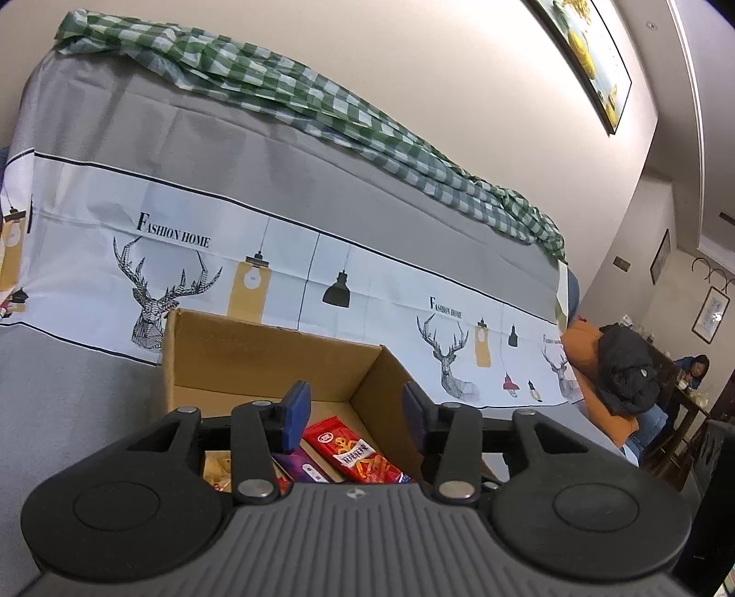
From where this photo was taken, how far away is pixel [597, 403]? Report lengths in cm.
97.6

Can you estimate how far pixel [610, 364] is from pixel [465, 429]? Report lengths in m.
1.351

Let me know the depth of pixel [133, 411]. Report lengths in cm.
30.6

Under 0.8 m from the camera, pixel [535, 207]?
No

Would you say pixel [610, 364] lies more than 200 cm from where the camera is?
No

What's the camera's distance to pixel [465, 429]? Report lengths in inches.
3.3

